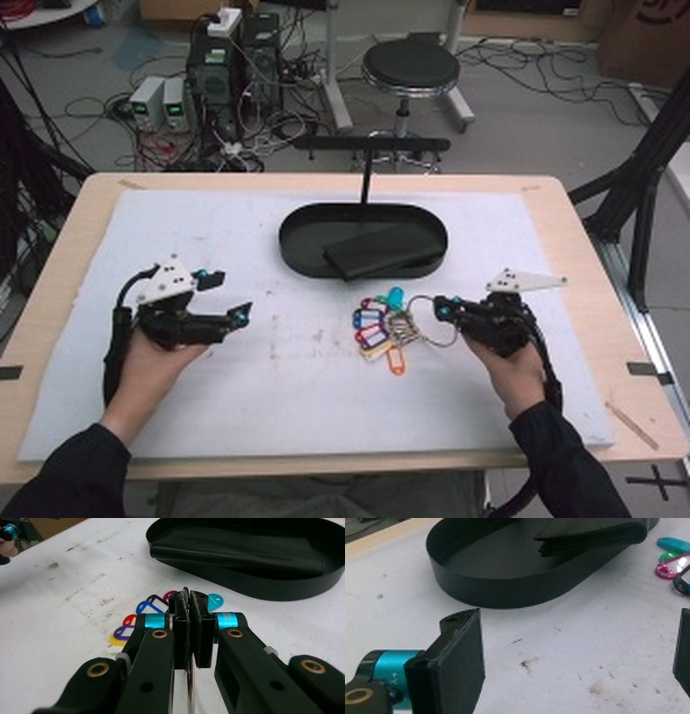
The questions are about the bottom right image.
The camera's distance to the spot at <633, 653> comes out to 21.0 centimeters.
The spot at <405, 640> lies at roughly 24.5 centimeters from the camera.
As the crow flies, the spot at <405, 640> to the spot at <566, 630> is 12.2 centimeters.
